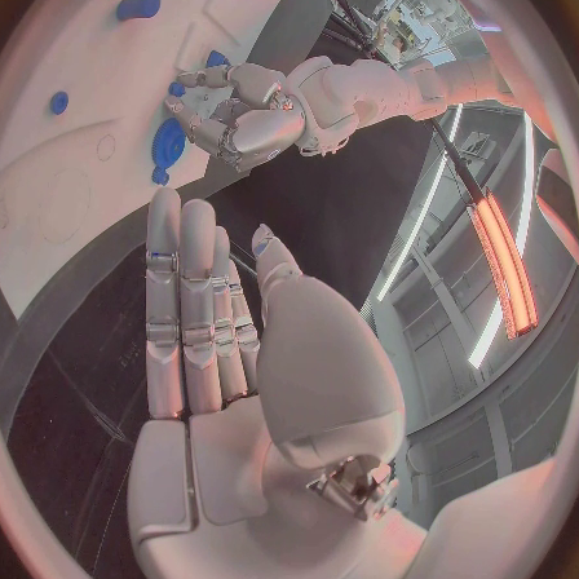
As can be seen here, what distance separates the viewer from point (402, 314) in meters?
2.470

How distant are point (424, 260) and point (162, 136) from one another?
2.909 metres

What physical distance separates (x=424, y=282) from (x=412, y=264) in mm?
362

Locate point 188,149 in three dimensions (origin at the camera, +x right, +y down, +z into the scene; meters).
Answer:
(-0.175, -0.198, 0.236)

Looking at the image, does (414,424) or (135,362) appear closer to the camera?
(135,362)

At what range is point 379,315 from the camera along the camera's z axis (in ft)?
6.526

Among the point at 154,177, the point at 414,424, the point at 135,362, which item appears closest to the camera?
the point at 154,177

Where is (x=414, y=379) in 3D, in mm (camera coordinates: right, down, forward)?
(1476, 837, 1665)

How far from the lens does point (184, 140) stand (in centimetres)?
18.9

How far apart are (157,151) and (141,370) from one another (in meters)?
0.672

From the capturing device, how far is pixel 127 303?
0.573 metres

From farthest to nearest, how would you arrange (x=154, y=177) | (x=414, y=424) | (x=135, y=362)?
(x=414, y=424) > (x=135, y=362) > (x=154, y=177)

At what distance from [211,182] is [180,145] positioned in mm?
240

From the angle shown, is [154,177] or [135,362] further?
[135,362]

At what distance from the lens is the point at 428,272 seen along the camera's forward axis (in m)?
1.985

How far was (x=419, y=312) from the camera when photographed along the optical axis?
2179mm

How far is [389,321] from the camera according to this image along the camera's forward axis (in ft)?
6.943

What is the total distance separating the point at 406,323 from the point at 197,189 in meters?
2.886

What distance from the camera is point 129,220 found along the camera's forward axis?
183mm

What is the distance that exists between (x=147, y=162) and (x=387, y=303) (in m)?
2.839

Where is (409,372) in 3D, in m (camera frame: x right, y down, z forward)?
(1.392, 0.765, 1.678)

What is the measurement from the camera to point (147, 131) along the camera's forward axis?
0.134 meters
